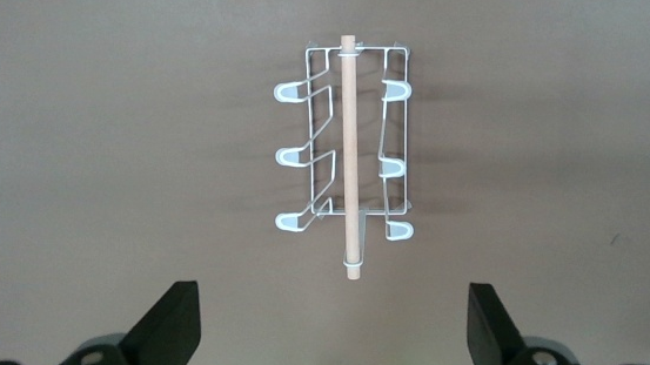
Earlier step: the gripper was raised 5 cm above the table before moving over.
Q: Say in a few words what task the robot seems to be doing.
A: Reaching for a wire rack
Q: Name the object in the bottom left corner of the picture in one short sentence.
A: It is a black gripper finger.
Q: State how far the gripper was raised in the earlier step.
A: 5 cm
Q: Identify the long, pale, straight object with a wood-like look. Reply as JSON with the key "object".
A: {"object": "wooden rod"}
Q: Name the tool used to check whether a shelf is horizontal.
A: A spirit level
